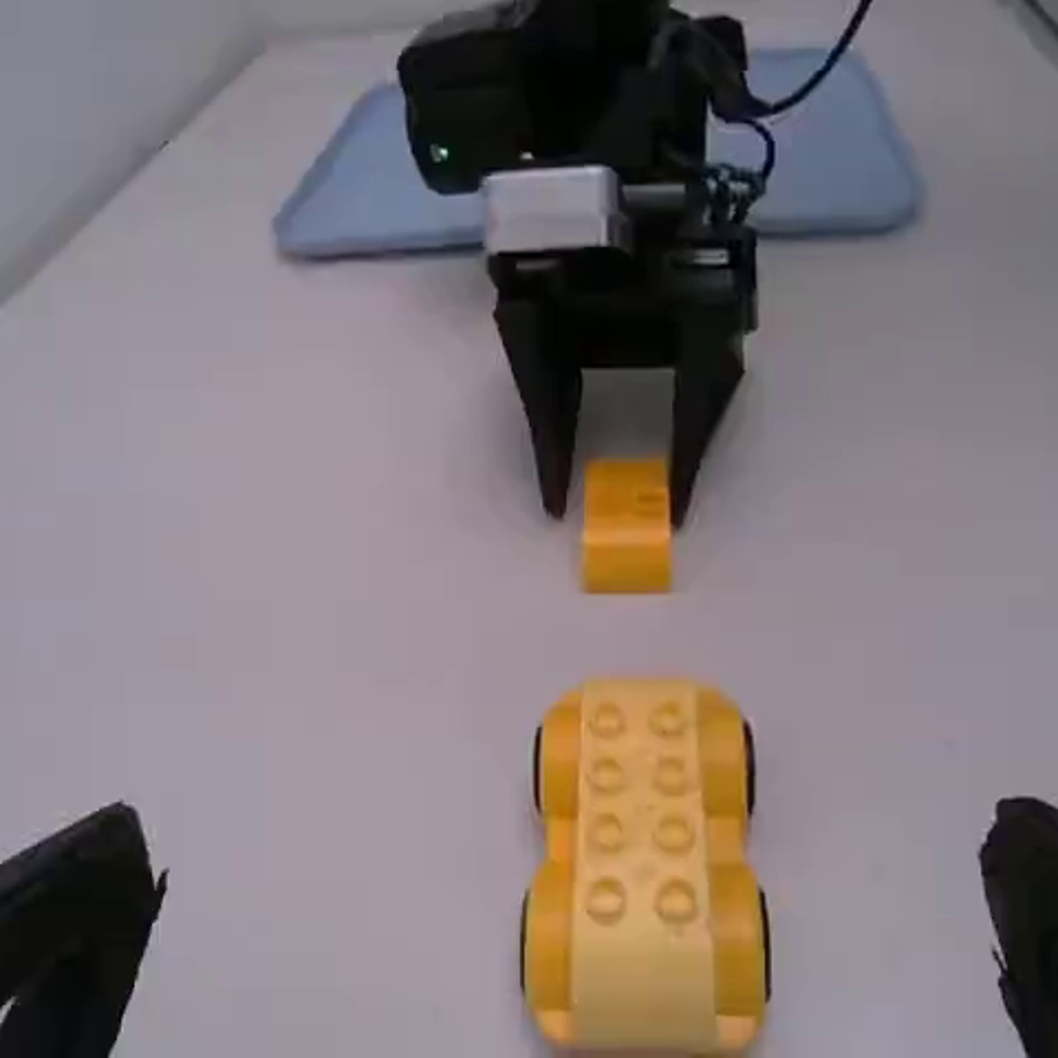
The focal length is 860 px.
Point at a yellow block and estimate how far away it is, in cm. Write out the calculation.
Location: (624, 490)
Endpoints: (585, 525), (668, 525)
Apparent span = 668 - 585 = 83 px
Actual span ≈ 3.0 cm
Depth = focal length · actual span / apparent span = 860 · 3.0 / 83 = 31.1 cm
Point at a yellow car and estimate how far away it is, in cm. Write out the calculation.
Location: (644, 920)
Endpoints: (543, 866), (746, 866)
Apparent span = 746 - 543 = 203 px
Actual span ≈ 5.0 cm
Depth = focal length · actual span / apparent span = 860 · 5.0 / 203 = 21.2 cm
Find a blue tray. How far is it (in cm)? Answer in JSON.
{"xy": [845, 177], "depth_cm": 50.7}
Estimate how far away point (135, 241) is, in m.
0.563
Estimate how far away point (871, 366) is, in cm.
39.1
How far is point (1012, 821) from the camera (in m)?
0.090
